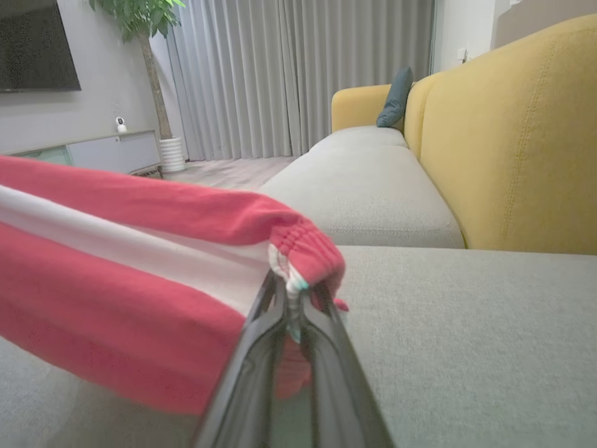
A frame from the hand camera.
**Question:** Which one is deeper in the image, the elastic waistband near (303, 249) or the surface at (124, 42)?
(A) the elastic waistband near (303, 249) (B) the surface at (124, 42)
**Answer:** B

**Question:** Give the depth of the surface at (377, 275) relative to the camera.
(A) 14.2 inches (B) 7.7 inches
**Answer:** A

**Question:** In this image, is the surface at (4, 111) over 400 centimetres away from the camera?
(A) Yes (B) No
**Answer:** B

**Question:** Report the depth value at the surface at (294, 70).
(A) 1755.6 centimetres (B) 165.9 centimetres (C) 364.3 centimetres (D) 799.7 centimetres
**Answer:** C

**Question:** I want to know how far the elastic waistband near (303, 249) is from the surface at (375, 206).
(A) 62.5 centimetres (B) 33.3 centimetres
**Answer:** A

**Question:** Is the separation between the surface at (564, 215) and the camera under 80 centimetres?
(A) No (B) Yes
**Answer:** B

